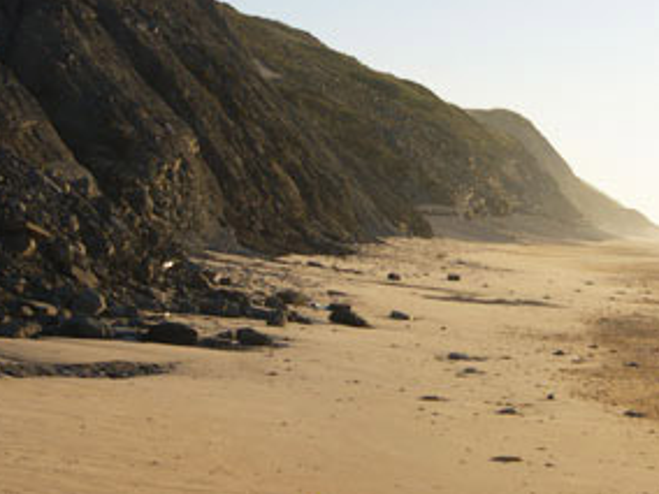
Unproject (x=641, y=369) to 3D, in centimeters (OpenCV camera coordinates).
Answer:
(473, 187, 1624)

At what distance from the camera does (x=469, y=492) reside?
8621 mm

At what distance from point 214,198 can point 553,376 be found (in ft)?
59.8

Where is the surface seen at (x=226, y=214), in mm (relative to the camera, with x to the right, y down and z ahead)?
(-2882, -955, 32153)

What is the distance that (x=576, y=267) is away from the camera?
44657 mm

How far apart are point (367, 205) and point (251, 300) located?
26197 millimetres

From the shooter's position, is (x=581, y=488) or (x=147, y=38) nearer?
(x=581, y=488)

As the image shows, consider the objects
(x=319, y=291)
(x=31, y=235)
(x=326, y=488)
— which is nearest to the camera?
(x=326, y=488)

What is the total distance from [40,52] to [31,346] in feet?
60.7

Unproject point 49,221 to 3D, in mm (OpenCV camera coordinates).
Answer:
(-4063, -397, 16886)

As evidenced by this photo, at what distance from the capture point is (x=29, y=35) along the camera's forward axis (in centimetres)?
3052

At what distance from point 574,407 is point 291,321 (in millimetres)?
6902

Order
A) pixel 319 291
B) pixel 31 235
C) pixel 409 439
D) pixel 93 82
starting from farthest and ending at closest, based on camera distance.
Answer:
pixel 93 82
pixel 319 291
pixel 31 235
pixel 409 439

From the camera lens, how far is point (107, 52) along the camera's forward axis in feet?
106

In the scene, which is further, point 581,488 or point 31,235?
point 31,235

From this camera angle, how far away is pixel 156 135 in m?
30.3

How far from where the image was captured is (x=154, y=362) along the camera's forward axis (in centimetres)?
1347

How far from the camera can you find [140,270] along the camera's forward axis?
18.2m

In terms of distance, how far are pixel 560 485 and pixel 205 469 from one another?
2.84 meters

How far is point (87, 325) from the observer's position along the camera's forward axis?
14.7 m

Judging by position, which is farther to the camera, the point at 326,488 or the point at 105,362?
the point at 105,362

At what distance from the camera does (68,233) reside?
56.1ft

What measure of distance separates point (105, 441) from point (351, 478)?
2053 millimetres
